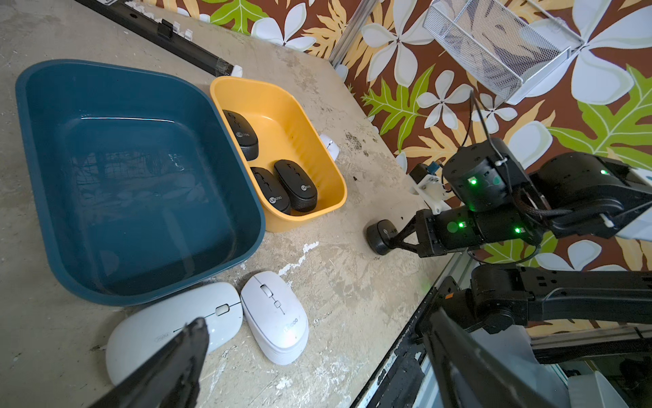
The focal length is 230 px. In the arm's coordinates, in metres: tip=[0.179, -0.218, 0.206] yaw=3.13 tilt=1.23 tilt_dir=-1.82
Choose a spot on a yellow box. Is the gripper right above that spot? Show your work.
Yellow box: pixel (282, 102)
Spot straight below the gripper: (213, 370)
Gap right in the image ≈ 0.002 m
Gap up in the image ≈ 0.386 m
Image right, in the arm's axes = (cos(yaw), sin(yaw)) = (cos(3.13), sin(3.13)) = (-1.000, 0.012)
Image up, in the arm's axes = (-sin(yaw), cos(yaw)) = (-0.012, -1.000)
Move = gap right × image right + gap up × image up = 0.002 × (-1.000, 0.012) + 0.386 × (-0.012, -1.000) = (-0.007, -0.386) m
New position = tip + move = (0.179, -0.218) + (-0.007, -0.386) = (0.172, -0.604) m
Distance to move = √((-0.007)² + (-0.386)²) = 0.386 m
Lined up (within 0.02 m)? 0.386 ≥ 0.02, so no
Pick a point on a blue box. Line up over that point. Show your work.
Blue box: pixel (141, 177)
Spot straight below the gripper: (213, 370)
Gap right in the image ≈ -0.132 m
Gap up in the image ≈ 0.169 m
Image right, in the arm's axes = (cos(yaw), sin(yaw)) = (cos(3.13), sin(3.13)) = (-1.000, 0.012)
Image up, in the arm's axes = (-sin(yaw), cos(yaw)) = (-0.012, -1.000)
Move = gap right × image right + gap up × image up = -0.132 × (-1.000, 0.012) + 0.169 × (-0.012, -1.000) = (0.130, -0.171) m
New position = tip + move = (0.179, -0.218) + (0.130, -0.171) = (0.309, -0.389) m
Distance to move = √(0.130² + (-0.171)²) = 0.215 m
Lined up to begin with (within 0.02 m)? 0.215 ≥ 0.02, so no
